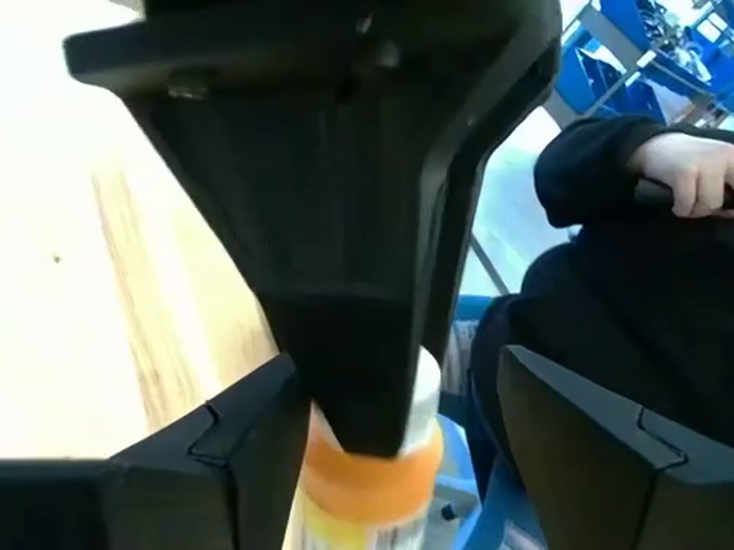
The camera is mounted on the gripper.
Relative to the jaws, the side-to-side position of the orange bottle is 9 mm to the left.
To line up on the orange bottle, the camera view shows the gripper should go down.
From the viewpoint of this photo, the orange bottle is 99 mm away.
